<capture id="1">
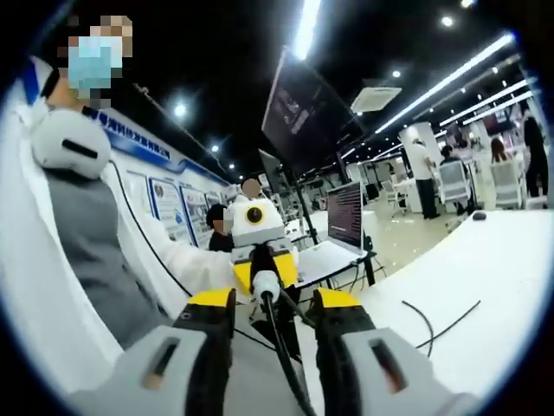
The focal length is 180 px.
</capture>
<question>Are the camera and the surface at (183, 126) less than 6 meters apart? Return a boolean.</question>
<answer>True</answer>
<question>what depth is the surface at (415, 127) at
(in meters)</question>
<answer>About 4.27 meters.</answer>
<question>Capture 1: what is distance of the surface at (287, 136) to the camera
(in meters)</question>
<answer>About 0.74 meters.</answer>
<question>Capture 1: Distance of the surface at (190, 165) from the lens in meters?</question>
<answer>About 2.99 meters.</answer>
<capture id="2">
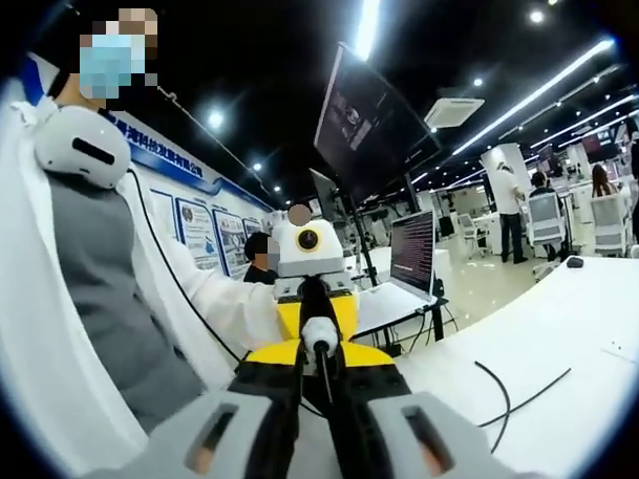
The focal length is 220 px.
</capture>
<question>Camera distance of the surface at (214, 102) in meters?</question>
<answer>About 1.99 meters.</answer>
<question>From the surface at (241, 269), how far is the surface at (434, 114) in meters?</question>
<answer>About 3.43 meters.</answer>
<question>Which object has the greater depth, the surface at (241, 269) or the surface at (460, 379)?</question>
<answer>The surface at (241, 269).</answer>
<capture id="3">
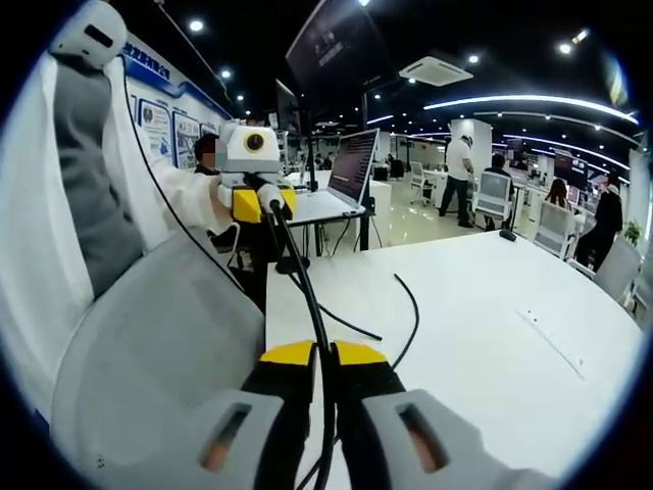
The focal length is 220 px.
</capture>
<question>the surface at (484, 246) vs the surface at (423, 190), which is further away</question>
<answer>The surface at (423, 190).</answer>
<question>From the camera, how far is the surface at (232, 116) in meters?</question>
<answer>About 3.83 meters.</answer>
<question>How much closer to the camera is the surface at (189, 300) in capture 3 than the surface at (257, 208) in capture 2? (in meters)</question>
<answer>3.97 meters.</answer>
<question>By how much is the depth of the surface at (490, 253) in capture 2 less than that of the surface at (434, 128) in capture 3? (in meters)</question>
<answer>1.27 meters.</answer>
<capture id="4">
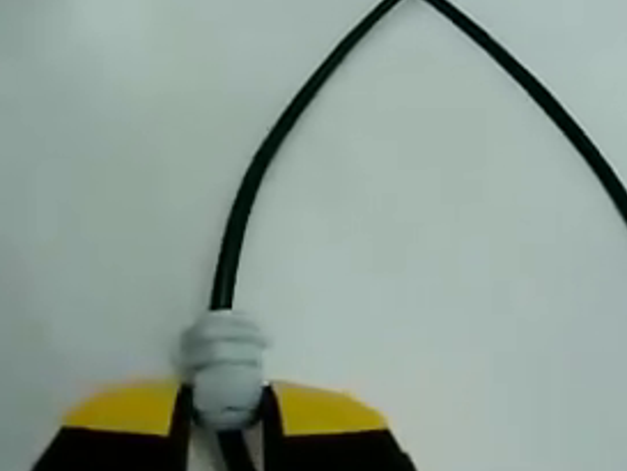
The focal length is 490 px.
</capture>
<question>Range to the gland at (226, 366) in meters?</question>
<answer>About 0.12 meters.</answer>
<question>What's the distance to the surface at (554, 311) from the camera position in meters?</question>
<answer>About 0.16 meters.</answer>
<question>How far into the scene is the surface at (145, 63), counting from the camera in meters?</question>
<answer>About 0.20 meters.</answer>
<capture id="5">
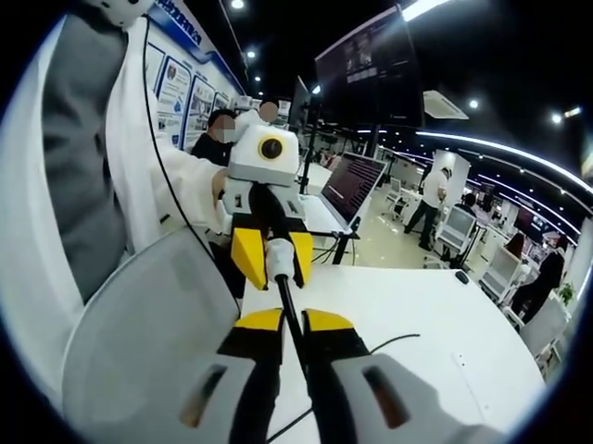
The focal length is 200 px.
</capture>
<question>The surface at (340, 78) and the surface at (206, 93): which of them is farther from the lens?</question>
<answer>The surface at (206, 93).</answer>
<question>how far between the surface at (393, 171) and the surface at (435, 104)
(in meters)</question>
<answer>About 3.07 meters.</answer>
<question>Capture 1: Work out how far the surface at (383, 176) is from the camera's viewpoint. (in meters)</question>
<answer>About 4.92 meters.</answer>
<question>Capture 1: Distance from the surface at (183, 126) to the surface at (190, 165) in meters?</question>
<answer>About 0.73 meters.</answer>
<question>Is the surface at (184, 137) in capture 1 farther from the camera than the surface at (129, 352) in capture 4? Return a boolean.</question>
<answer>True</answer>
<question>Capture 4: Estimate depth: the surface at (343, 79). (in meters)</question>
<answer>About 0.21 meters.</answer>
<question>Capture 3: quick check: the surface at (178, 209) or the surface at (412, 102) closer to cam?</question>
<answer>The surface at (178, 209).</answer>
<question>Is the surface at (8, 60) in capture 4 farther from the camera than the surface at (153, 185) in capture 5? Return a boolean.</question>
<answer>False</answer>
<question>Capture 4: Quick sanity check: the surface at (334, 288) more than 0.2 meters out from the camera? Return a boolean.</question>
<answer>False</answer>
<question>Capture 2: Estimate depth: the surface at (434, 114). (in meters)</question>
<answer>About 2.44 meters.</answer>
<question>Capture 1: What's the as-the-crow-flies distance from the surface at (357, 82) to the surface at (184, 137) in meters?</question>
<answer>About 3.14 meters.</answer>
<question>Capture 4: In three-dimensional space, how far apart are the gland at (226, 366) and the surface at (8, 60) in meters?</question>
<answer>About 0.19 meters.</answer>
